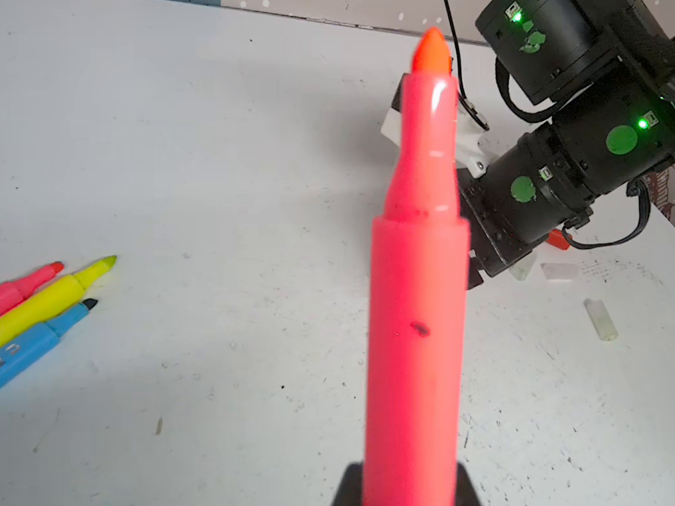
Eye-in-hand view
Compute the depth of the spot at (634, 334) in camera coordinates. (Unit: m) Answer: 0.412
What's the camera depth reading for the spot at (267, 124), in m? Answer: 0.428
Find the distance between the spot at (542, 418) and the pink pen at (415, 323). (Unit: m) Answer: 0.323
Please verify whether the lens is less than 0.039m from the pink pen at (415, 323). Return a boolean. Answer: false
